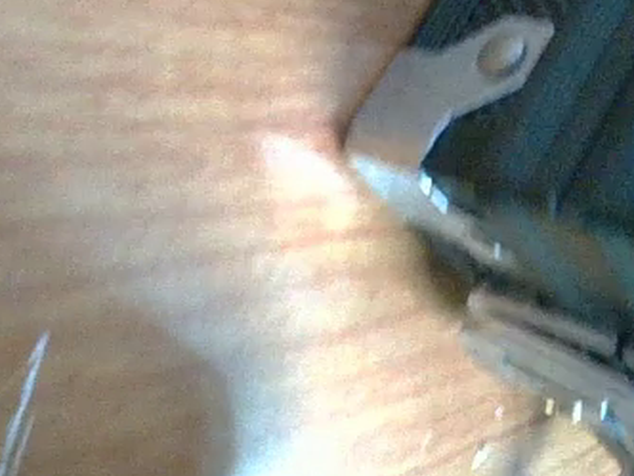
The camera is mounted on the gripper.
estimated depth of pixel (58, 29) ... 6.7 centimetres
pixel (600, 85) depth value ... 7.5 centimetres
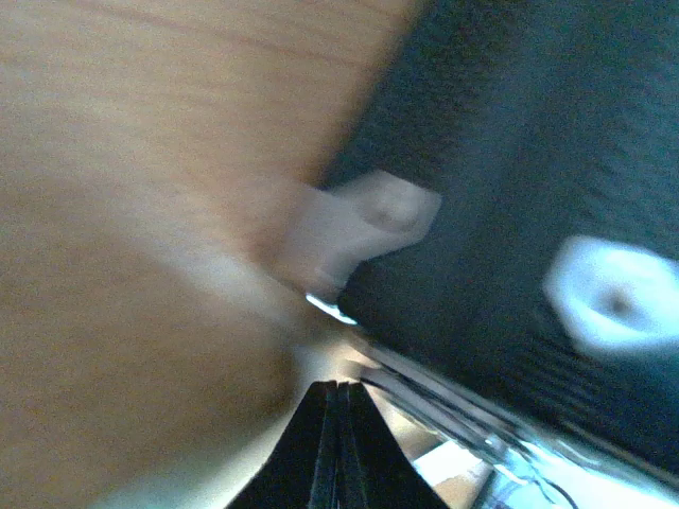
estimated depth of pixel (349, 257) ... 6.8 centimetres
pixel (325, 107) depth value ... 6.5 centimetres
